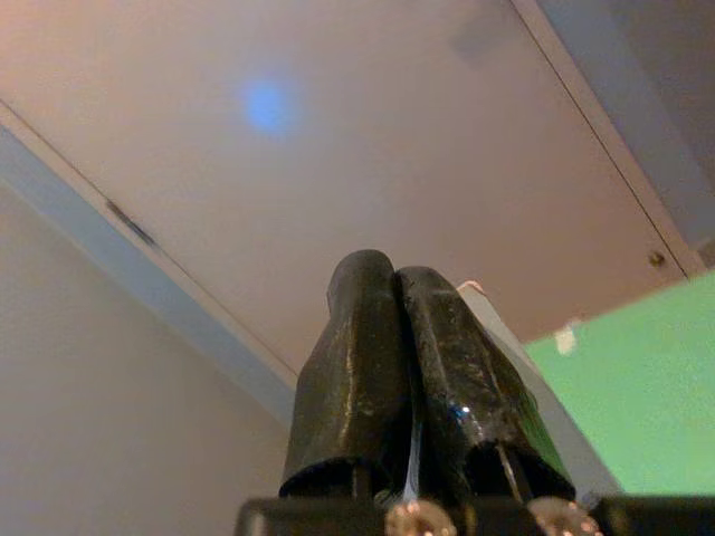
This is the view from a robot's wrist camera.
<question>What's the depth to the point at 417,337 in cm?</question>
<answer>roughly 6.9cm</answer>
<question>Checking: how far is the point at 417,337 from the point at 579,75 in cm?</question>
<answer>roughly 86.8cm</answer>
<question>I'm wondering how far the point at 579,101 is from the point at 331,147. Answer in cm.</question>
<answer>roughly 45.2cm</answer>
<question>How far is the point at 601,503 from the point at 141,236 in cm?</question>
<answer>roughly 102.7cm</answer>
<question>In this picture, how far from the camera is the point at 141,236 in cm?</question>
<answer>roughly 95.8cm</answer>
